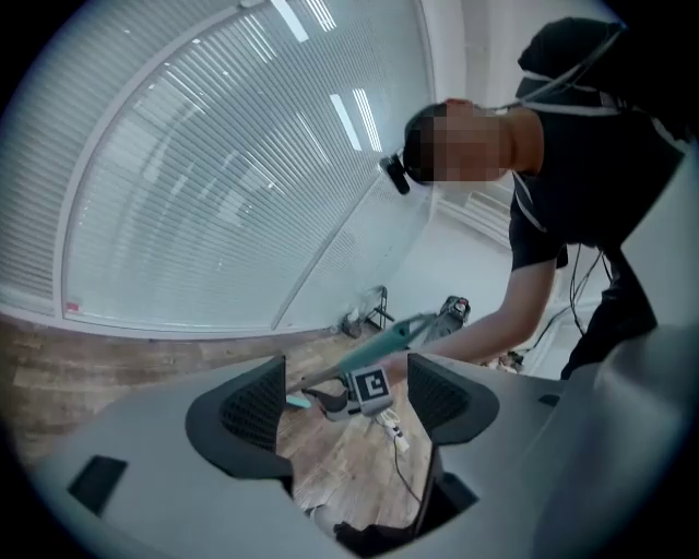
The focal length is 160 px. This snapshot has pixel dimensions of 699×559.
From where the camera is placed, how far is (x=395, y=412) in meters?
0.940

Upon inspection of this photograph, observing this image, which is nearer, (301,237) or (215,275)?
(215,275)

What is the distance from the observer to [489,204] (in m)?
2.056

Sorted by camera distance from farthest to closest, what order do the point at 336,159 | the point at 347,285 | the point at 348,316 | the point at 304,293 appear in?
the point at 348,316 > the point at 347,285 > the point at 304,293 > the point at 336,159

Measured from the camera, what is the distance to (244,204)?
0.510 meters

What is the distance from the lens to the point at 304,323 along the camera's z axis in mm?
1301

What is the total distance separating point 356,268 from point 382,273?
0.871m

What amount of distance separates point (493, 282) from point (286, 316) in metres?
3.411

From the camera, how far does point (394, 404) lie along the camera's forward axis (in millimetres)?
1028

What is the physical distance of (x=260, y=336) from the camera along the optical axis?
0.925 meters

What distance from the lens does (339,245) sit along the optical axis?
3.597ft

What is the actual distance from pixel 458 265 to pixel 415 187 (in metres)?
1.903

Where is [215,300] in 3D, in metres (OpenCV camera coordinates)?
(-0.584, 0.101, 0.615)

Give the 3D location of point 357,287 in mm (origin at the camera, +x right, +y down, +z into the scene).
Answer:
(110, 107, 1805)

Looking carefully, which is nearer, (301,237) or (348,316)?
(301,237)

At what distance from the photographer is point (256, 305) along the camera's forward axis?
32.76 inches

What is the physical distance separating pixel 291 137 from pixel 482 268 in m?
3.442
